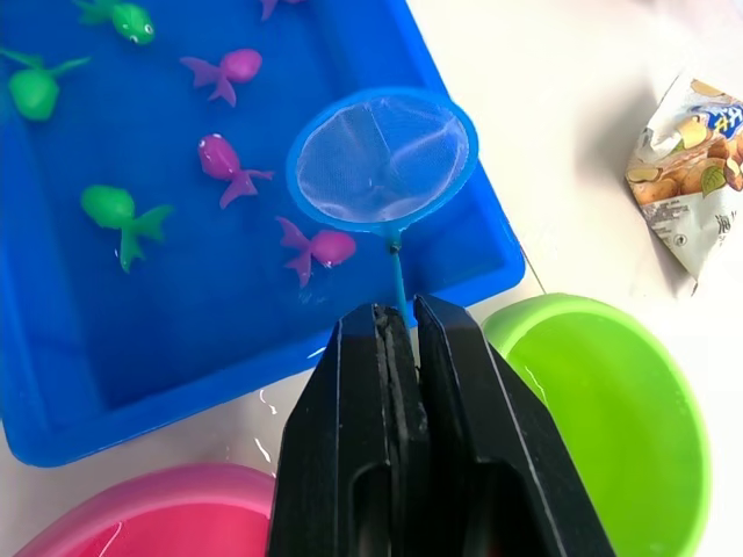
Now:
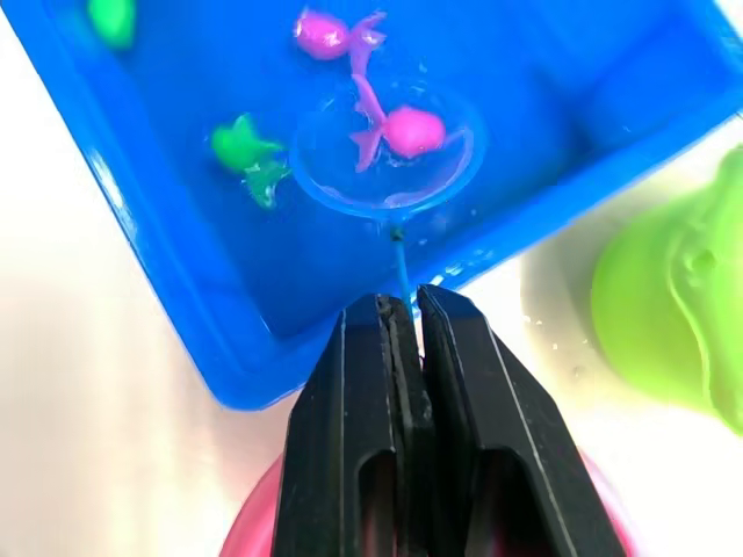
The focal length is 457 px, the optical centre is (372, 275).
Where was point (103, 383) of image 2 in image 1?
out of view
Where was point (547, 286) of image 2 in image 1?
hidden
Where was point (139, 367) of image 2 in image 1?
out of view
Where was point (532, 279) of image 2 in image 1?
hidden
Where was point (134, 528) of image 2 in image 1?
out of view
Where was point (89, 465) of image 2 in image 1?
out of view
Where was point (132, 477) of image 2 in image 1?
out of view
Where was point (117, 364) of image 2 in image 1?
out of view
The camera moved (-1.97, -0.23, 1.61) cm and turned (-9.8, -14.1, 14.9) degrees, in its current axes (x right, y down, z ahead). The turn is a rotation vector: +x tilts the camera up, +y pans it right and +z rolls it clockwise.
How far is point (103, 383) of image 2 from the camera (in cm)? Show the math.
Same point in image 1: out of view, so can't triangulate
Estimated depth ≈ 19.7 cm
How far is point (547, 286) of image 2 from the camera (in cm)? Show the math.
Same point in image 1: hidden, so can't triangulate
Estimated depth ≈ 21.8 cm
